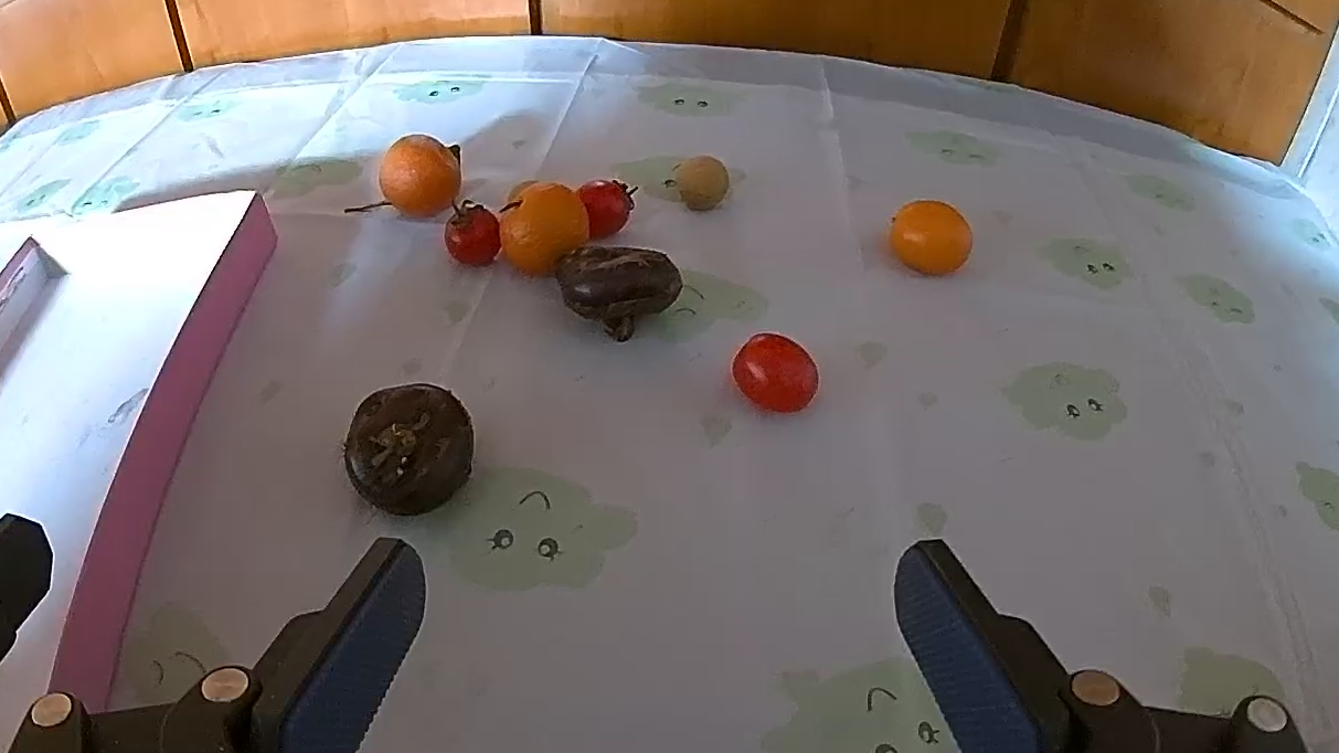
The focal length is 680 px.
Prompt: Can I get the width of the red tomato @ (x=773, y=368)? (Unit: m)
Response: Roughly 0.031 metres

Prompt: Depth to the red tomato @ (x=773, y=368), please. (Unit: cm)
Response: Roughly 23.8 centimetres

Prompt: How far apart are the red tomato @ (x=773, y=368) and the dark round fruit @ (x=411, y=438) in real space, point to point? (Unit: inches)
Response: Roughly 4.9 inches

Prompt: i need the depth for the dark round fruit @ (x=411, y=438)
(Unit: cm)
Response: Roughly 20.0 centimetres

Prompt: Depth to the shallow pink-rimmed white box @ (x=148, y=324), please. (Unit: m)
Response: Roughly 0.258 metres

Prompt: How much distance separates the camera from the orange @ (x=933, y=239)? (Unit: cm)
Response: Roughly 29.4 centimetres

